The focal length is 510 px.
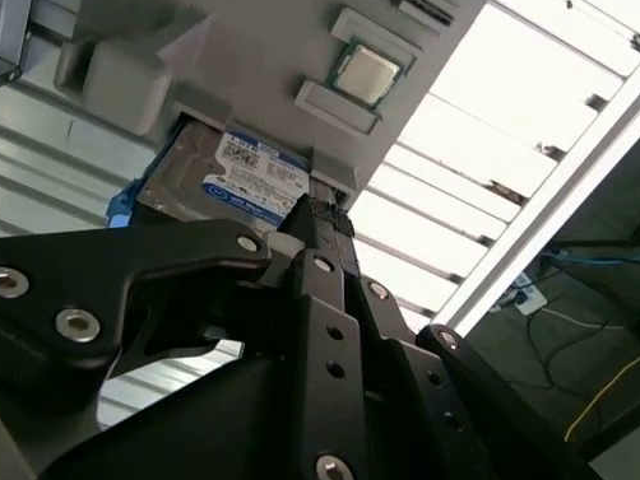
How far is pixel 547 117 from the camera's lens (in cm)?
35.6

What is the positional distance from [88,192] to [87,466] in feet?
1.164

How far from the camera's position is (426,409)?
87 millimetres

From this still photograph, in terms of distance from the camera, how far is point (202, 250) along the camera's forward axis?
0.105 m

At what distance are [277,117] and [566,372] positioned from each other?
5.232ft

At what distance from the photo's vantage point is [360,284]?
132 millimetres

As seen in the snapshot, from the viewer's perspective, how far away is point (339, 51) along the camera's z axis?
0.321m

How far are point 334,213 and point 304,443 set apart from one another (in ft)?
0.369

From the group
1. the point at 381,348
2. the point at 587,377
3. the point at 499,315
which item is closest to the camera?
the point at 381,348

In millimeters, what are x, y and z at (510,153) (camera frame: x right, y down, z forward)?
(134, -61, 368)

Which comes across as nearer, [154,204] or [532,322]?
[154,204]

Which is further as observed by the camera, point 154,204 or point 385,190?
point 385,190

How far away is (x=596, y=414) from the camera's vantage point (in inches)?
68.58

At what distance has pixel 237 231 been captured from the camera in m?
0.118

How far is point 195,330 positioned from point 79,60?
9.94 inches

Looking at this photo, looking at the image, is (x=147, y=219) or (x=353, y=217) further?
(x=353, y=217)

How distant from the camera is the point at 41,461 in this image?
6.2 centimetres

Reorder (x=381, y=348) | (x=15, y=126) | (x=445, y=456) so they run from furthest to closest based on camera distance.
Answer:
(x=15, y=126)
(x=381, y=348)
(x=445, y=456)

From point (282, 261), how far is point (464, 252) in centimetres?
30.6

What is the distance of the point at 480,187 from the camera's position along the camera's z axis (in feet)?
1.251

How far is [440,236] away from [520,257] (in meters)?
0.069

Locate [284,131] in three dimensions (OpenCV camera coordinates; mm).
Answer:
(-24, -74, 346)

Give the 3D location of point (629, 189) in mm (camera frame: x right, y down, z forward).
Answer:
(753, -124, 1280)
